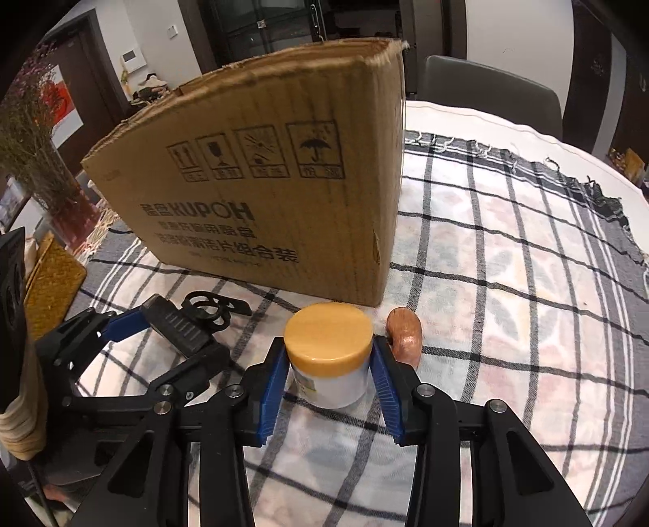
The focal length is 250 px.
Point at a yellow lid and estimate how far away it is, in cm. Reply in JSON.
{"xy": [329, 357], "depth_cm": 9.8}
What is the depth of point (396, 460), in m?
0.115
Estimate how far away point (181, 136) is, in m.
0.079
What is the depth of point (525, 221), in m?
0.193
